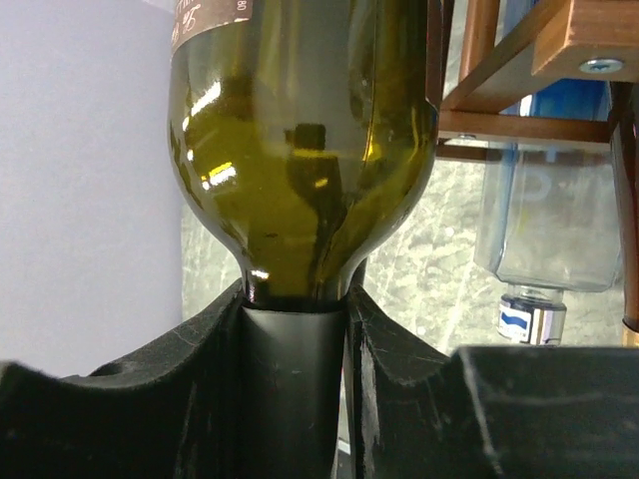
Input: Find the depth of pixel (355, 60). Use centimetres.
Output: 9.3 cm
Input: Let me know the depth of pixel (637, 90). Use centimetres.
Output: 13.9 cm
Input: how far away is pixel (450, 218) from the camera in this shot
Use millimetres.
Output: 370 mm
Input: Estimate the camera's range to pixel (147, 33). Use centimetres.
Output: 85.9 cm
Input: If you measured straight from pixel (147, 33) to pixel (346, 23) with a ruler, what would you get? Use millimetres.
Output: 920 mm
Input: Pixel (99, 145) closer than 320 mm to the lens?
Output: no
